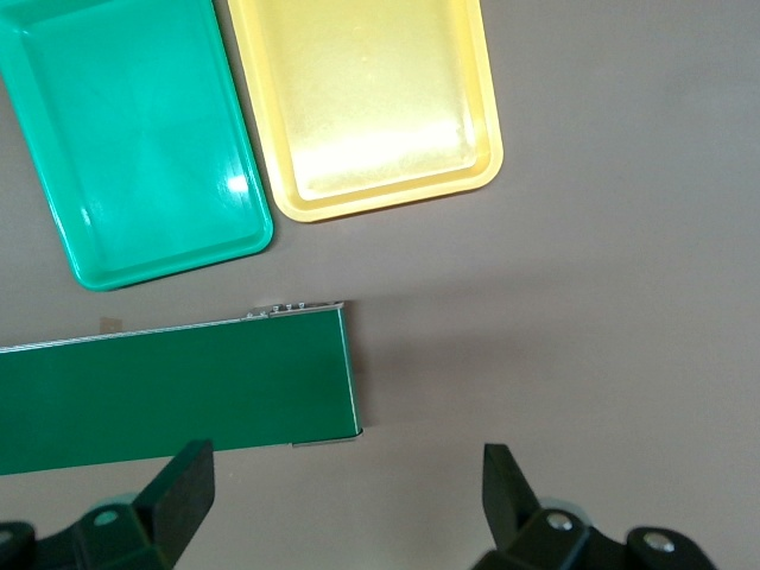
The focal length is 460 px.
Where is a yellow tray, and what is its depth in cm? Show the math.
Position in the image: (373, 101)
Opposite edges: (254, 113), (490, 71)
Size in pixels = √((490 - 254)² + (113 - 71)²) = 240 px
Real size ≈ 26.8 cm
Depth = focal length · real size / size in pixels = 460 · 26.8 / 240 = 51.4 cm
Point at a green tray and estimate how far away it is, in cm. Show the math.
Position in the image: (120, 86)
Opposite edges: (31, 153), (235, 97)
Size in pixels = √((235 - 31)² + (153 - 97)²) = 212 px
Real size ≈ 24.7 cm
Depth = focal length · real size / size in pixels = 460 · 24.7 / 212 = 53.6 cm
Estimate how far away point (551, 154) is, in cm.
53.7
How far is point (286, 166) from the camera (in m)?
0.54
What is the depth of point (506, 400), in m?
0.59
